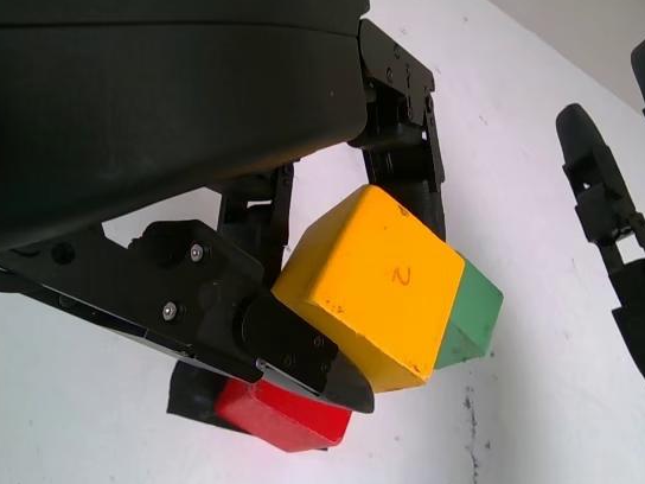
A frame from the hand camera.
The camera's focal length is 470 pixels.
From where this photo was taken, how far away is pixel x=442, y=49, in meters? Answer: The depth is 0.415 meters.
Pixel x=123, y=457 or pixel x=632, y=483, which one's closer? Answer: It's pixel x=123, y=457.
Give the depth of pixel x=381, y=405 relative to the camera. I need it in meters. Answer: Around 0.273 meters.
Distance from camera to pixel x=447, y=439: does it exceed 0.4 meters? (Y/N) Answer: N.
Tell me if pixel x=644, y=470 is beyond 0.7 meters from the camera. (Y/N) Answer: N.
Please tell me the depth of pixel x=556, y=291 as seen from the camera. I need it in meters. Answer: I'd estimate 0.386 meters.
